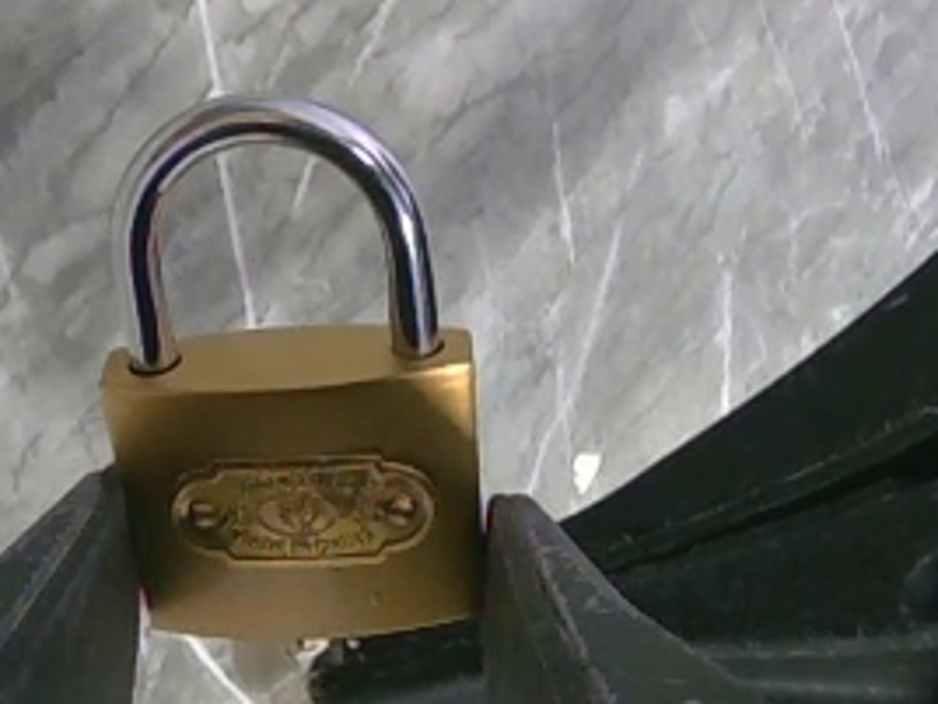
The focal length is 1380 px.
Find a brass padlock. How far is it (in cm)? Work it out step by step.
Location: (299, 471)
Edge pixels: (101, 376), (469, 361)
Span in pixels = √((469 − 101)² + (376 − 361)²) = 368 px
Real span ≈ 3.6 cm
Distance from the camera = focal length × real span ÷ span in pixels = 1380 × 3.6 ÷ 368 = 13.5 cm
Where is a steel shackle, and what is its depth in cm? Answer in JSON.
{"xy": [229, 120], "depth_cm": 12.3}
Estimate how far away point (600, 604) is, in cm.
10.7
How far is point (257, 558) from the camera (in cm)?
13.9
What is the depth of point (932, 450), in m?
0.141
